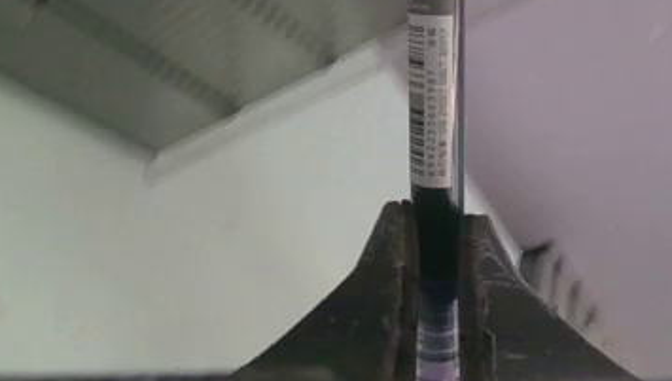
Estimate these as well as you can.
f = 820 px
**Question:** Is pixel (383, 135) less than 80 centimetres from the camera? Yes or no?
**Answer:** Yes.

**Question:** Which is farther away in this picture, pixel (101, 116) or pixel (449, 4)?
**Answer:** Pixel (101, 116).

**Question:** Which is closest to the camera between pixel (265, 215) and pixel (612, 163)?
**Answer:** Pixel (265, 215).

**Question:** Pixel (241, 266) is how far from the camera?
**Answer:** ~38.7 centimetres.

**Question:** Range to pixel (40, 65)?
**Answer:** ~30.0 centimetres.

